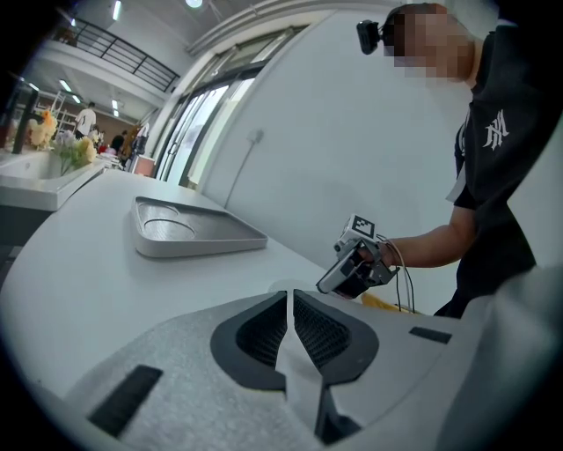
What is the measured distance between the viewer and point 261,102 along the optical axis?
0.796m

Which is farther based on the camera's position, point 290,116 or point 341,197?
point 290,116

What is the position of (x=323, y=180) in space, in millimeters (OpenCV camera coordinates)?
(190, -220, 628)

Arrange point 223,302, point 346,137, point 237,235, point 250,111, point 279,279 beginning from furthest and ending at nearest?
point 250,111
point 346,137
point 237,235
point 279,279
point 223,302

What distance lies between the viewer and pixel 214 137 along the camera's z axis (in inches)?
55.97

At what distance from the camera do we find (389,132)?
506 millimetres

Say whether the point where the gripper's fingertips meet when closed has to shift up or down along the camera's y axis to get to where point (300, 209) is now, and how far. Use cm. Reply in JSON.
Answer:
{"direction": "up", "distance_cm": 13.0}

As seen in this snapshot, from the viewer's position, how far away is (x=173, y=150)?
1.747 meters

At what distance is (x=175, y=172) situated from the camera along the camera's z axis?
65.65 inches

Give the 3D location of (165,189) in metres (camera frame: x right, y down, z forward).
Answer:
(-0.572, -0.165, 0.499)

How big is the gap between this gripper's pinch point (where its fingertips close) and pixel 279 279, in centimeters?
15.5

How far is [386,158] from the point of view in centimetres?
51.7

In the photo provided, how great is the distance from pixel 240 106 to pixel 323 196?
41.20 inches

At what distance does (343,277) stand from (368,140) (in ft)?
2.290

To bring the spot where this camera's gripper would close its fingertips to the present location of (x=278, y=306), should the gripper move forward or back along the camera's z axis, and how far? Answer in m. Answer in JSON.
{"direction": "back", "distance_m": 0.024}

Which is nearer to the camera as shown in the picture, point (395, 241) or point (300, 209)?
point (395, 241)

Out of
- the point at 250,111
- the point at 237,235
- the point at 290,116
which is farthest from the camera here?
the point at 250,111

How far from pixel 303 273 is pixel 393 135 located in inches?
31.75

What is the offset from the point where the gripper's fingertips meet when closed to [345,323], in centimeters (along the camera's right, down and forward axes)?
(2.3, -0.2, -5.5)

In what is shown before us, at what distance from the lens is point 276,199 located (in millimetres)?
711

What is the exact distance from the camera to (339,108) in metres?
0.602

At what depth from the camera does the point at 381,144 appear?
0.525 meters

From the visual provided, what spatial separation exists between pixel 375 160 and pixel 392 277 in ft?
1.859

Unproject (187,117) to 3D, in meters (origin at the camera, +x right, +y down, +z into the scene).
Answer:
(-1.814, -1.993, 1.738)

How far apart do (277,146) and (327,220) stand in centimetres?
52.4

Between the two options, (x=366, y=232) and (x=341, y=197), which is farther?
(x=341, y=197)

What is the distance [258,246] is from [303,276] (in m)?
0.141
